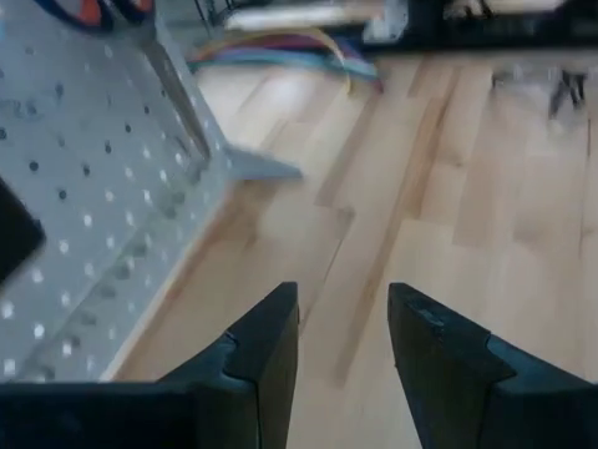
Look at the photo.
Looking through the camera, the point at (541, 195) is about 12.9 inches away.
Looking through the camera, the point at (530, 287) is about 10.9 inches away.
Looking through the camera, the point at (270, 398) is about 2.6 inches away.
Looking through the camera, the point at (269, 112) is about 20.5 inches away.
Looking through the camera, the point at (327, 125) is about 18.6 inches away.
